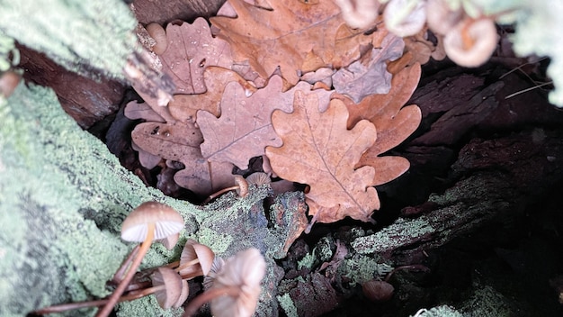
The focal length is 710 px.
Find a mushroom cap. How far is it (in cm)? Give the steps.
Pixel: (151, 216)
Endpoints: (121, 228), (181, 216)
Size in pixels = sqrt((181 - 121)^2 + (228 - 216)^2) = 61 px
True size ≈ 2.3 cm
Distance from the camera = focal length * true size / size in pixels = 710 * 2.3 / 61 = 26.8 cm
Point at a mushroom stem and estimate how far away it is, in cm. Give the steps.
Pixel: (98, 302)
Endpoints: (34, 312), (165, 287)
Size in pixels = sqrt((165 - 34)^2 + (312 - 287)^2) = 133 px
True size ≈ 5.1 cm
Distance from the camera = focal length * true size / size in pixels = 710 * 5.1 / 133 = 27.2 cm
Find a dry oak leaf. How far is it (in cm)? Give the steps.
Pixel: (326, 158)
Endpoints: (295, 93), (363, 221)
Size in pixels = sqrt((363 - 295)^2 + (221 - 93)^2) = 145 px
True size ≈ 7.4 cm
Distance from the camera = focal length * true size / size in pixels = 710 * 7.4 / 145 = 36.2 cm
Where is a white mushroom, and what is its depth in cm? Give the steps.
Pixel: (471, 42)
Endpoints: (447, 54), (495, 29)
Size in pixels = sqrt((495 - 447)^2 + (54 - 29)^2) = 54 px
True size ≈ 1.8 cm
Distance from the camera = focal length * true size / size in pixels = 710 * 1.8 / 54 = 23.7 cm
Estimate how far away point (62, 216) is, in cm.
26.8
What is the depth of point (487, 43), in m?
0.228
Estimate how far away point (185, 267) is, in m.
0.312
